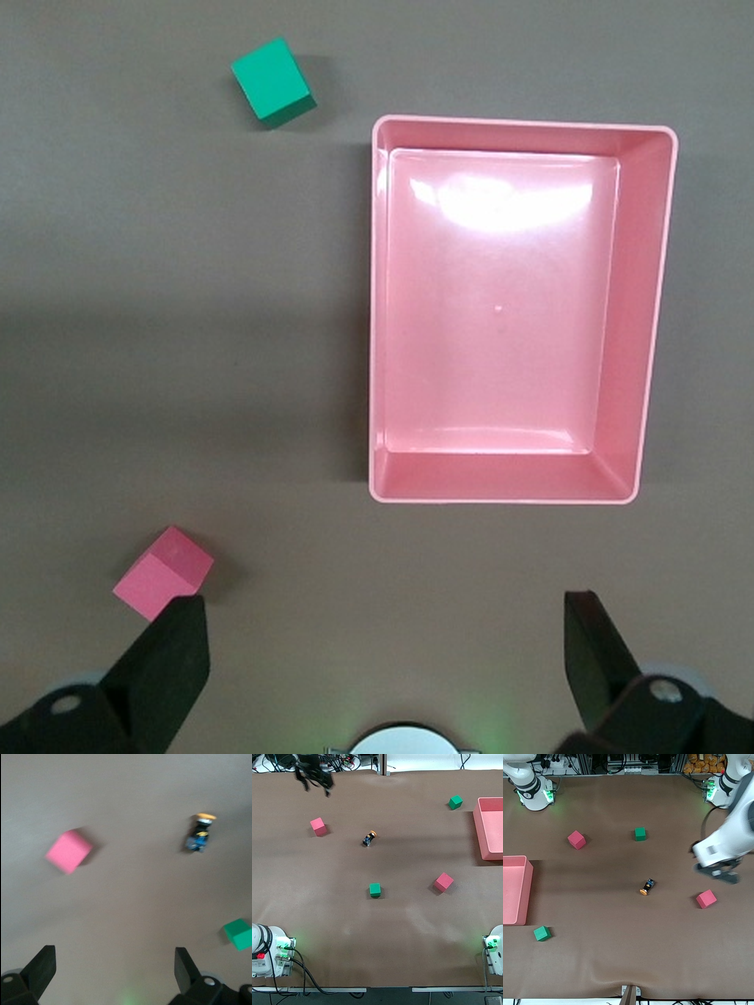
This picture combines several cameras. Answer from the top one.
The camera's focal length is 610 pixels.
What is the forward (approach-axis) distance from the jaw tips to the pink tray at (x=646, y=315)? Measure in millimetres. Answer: It's 368 millimetres.
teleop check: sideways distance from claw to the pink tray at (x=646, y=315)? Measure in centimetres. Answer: From here, 20.4 centimetres to the right.
